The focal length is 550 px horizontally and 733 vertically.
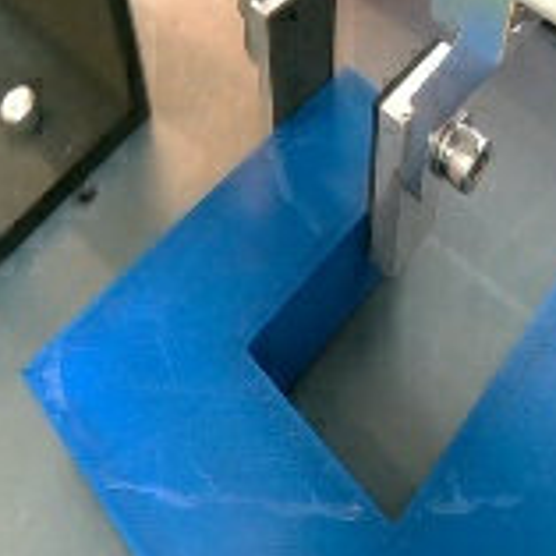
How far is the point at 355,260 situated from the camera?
0.138m

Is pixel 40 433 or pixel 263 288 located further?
pixel 40 433

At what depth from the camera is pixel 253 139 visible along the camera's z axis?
0.184m

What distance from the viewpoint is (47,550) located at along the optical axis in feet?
0.429

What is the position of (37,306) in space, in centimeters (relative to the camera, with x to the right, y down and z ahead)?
(-6.7, 0.6, 15.9)

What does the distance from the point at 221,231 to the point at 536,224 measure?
101 mm

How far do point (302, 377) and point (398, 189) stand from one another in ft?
0.159

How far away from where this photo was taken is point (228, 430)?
0.107 m

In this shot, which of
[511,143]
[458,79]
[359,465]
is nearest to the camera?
[458,79]

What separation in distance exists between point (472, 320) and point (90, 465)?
0.104 meters

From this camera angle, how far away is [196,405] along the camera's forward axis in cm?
11.0

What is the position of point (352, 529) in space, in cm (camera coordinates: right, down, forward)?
(1.3, 3.4, 9.7)

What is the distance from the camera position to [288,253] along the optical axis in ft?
0.413

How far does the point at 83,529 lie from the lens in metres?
0.133

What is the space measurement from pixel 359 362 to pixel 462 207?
54 millimetres

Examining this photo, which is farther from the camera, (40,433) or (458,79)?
(40,433)

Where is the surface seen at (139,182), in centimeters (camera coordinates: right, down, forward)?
(-4.3, -2.2, 17.8)

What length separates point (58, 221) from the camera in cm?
17.2

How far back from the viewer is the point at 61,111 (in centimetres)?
18.2

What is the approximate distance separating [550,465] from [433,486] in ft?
0.074

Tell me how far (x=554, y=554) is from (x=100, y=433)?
0.086 metres

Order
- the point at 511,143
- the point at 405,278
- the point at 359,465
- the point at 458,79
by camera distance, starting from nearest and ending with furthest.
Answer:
the point at 458,79, the point at 359,465, the point at 405,278, the point at 511,143

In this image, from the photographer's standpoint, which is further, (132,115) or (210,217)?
(132,115)
